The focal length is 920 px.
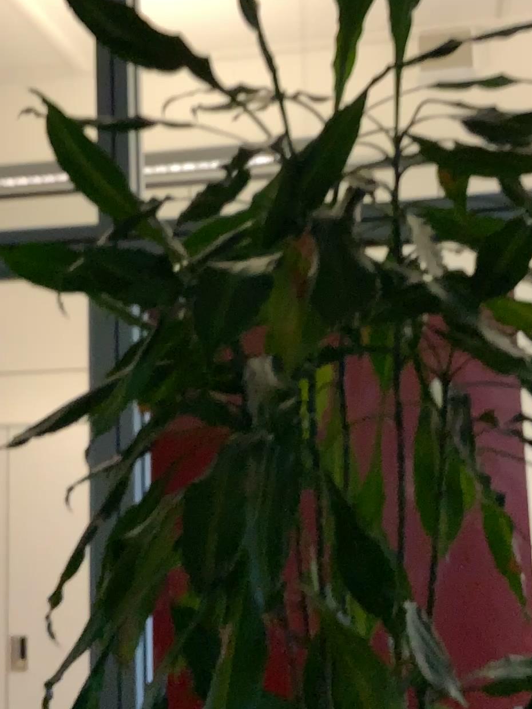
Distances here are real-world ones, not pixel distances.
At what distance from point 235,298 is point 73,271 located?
32cm

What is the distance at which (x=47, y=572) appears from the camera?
3563 millimetres

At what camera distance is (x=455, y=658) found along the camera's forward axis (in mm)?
2055

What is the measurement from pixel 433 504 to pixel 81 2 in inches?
33.3

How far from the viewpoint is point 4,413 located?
3895 millimetres

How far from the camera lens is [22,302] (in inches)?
174

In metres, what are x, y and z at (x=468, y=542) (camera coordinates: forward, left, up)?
(2.14, -0.47, -0.44)

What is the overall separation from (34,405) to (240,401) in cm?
307

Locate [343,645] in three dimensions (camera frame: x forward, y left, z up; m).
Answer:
(0.92, -0.08, -0.29)

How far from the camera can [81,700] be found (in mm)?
898

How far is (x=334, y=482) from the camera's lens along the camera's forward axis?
1.10 meters

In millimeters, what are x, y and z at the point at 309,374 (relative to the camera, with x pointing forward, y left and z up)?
(1011, -47, -23)

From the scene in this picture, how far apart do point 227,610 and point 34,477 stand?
2983 mm

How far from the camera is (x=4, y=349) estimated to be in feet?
14.0

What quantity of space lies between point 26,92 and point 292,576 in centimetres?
369

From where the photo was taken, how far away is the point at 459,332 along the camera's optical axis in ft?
3.13

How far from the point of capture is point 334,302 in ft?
2.92
